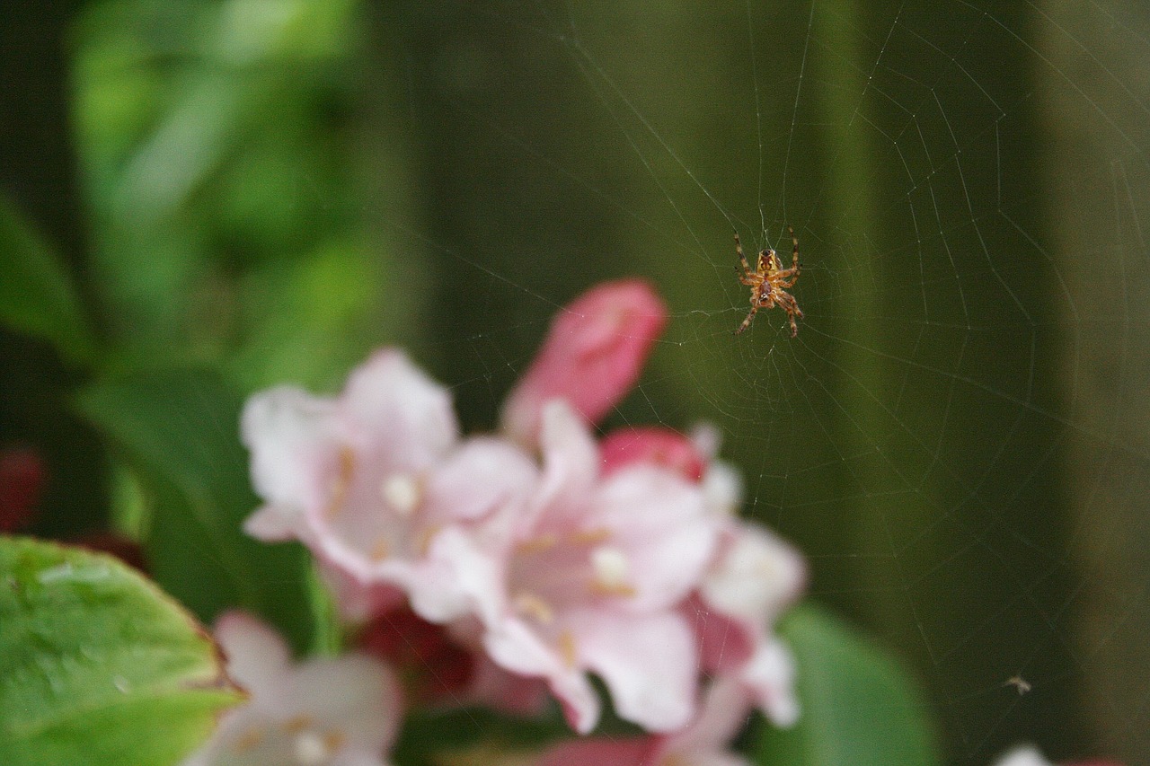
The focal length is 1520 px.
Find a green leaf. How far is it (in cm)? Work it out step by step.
Pixel: (201, 498)
Opposite edges: (132, 374), (298, 650)
Size in pixels = sqrt((298 - 132)^2 + (650 - 374)^2) = 322 px
Physical size: about 3.4 cm
Distance from the camera = focal length * physical size / size in pixels = 1520 * 3.4 / 322 = 16.0 cm
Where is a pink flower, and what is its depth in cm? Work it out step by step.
Pixel: (600, 583)
Opposite edges: (561, 401), (623, 717)
Size in pixels = sqrt((623 - 561)^2 + (717 - 401)^2) = 322 px
Physical size: about 3.4 cm
Distance from the camera = focal length * physical size / size in pixels = 1520 * 3.4 / 322 = 16.0 cm
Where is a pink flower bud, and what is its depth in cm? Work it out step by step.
Pixel: (589, 356)
Opposite edges: (509, 434), (653, 290)
Size in pixels = sqrt((653 - 509)^2 + (434 - 290)^2) = 204 px
Physical size: about 2.3 cm
Distance from the camera = focal length * physical size / size in pixels = 1520 * 2.3 / 204 = 17.1 cm
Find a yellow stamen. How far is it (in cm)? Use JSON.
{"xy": [341, 482], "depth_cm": 16.2}
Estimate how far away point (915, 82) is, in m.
0.223
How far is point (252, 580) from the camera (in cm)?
16.3
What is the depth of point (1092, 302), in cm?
25.4
